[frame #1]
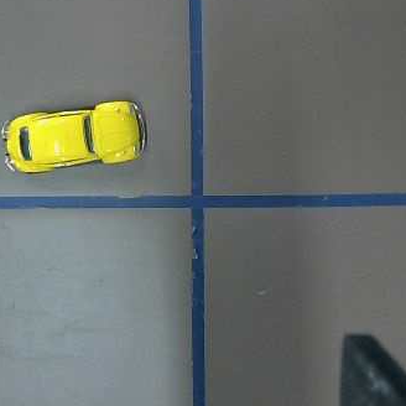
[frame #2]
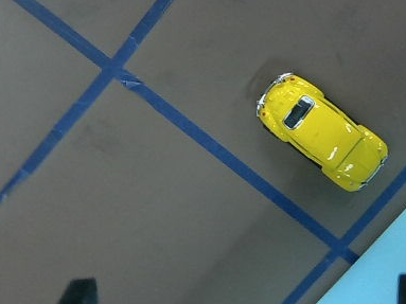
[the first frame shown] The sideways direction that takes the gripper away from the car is right.
